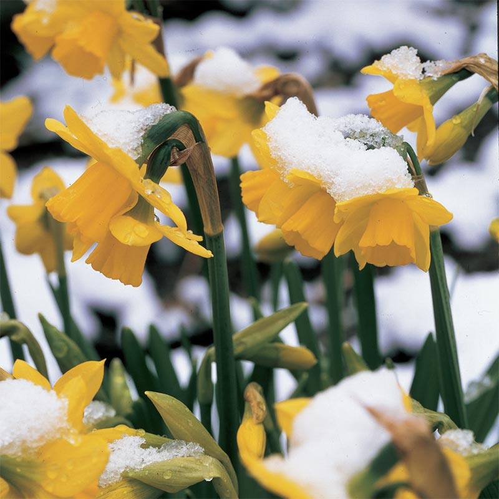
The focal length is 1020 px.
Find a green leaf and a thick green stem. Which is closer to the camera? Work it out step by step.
Green leaf: pixel (140, 375), depth ≈ 42.9 cm
Thick green stem: pixel (443, 321), depth ≈ 33.6 cm
Depths: 33.6 < 42.9
Closer: thick green stem
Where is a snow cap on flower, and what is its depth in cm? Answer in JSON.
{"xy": [335, 152], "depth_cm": 30.0}
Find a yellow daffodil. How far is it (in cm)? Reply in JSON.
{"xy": [114, 207], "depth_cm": 29.8}
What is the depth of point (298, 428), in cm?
23.8
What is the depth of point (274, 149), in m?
0.302
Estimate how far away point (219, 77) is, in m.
0.473
